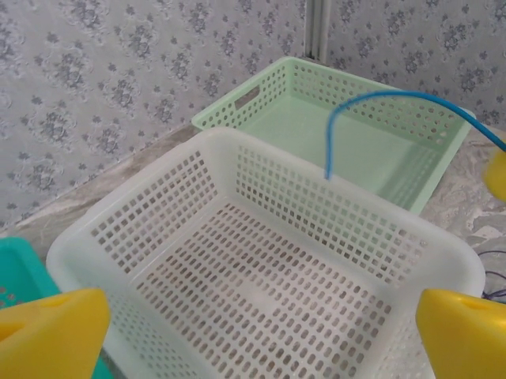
Looking at this photo, what's the depth of the white basket located at 241,264? Measure in inches.
15.3 inches
Which way to the teal basket located at 32,275 from the tool tip, left or right?
Left
Approach-axis distance from fingertips to the teal basket located at 32,275, please. Measure in inches.
6.1 inches
